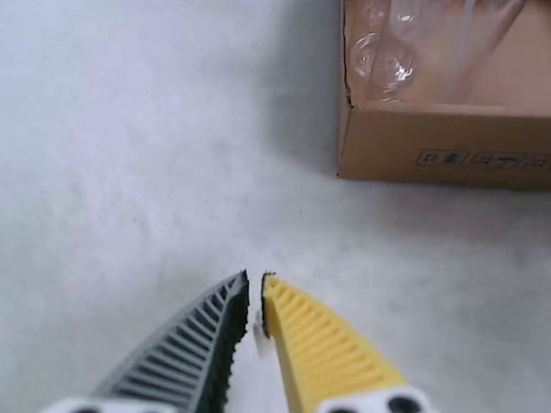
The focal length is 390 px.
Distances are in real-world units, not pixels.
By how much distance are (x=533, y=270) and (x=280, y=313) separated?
122mm

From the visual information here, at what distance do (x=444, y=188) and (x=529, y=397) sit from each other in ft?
0.301

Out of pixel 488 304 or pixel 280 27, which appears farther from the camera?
pixel 280 27

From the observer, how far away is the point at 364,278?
17.0 centimetres

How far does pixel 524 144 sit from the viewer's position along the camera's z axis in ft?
0.505

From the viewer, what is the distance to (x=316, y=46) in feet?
0.733

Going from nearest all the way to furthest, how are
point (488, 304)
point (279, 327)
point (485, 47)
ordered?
point (279, 327) < point (488, 304) < point (485, 47)

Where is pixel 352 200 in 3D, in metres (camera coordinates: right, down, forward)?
(0.036, -0.004, 0.185)

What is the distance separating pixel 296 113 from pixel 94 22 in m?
0.148

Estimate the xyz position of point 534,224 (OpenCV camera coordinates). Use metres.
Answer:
(0.115, 0.007, 0.174)

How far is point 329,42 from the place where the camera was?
224 millimetres

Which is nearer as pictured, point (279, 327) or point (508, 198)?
point (279, 327)

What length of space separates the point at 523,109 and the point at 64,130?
217 millimetres

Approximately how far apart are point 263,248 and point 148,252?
53 mm

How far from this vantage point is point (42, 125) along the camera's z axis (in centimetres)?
21.4

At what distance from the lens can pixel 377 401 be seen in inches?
2.94

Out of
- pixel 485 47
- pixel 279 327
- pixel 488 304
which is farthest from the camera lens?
pixel 485 47

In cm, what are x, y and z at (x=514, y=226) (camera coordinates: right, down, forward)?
(10.6, 0.8, 17.5)

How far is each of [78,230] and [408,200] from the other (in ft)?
0.521

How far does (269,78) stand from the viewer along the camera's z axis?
218mm

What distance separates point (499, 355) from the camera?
154 mm

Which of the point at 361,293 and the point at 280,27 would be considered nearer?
the point at 361,293

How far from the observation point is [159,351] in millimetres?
93
